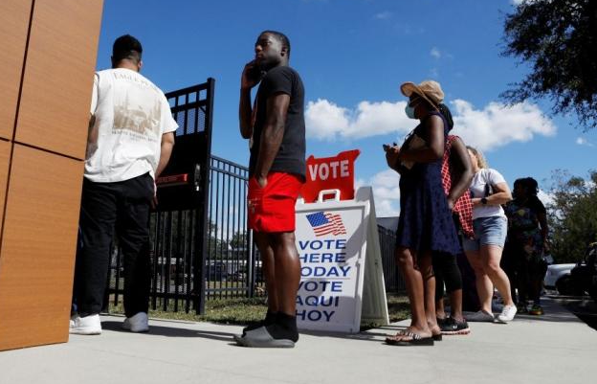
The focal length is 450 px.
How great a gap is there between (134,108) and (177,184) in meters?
2.07

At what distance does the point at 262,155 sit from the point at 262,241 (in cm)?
55

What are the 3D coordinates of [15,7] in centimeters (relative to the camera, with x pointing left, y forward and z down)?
(145, 227, -95)

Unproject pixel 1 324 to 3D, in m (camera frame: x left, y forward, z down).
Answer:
(1.42, 2.13, 0.63)

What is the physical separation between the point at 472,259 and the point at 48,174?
4129 millimetres

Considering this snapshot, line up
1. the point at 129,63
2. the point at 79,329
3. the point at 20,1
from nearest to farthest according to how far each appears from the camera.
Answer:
the point at 20,1 < the point at 79,329 < the point at 129,63

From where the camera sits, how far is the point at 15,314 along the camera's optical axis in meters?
2.19

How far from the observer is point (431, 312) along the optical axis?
3.19m

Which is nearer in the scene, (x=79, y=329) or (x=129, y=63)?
(x=79, y=329)

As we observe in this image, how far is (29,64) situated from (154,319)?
2.78 m

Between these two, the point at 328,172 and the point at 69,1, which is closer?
the point at 69,1

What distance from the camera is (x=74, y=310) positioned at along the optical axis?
328 centimetres

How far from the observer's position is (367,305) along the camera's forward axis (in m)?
4.18

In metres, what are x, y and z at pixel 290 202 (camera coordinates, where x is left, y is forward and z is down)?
(0.05, 2.83, 0.07)

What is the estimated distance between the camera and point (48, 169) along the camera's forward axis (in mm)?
2400

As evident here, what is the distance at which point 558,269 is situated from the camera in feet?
48.5

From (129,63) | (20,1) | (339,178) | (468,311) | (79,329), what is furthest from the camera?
(468,311)

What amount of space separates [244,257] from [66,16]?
18.6ft

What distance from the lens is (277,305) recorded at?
2.85 m

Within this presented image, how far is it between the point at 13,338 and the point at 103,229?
0.91 metres

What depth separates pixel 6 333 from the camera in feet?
7.05

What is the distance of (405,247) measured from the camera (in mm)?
3097

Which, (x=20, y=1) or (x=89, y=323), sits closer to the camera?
(x=20, y=1)
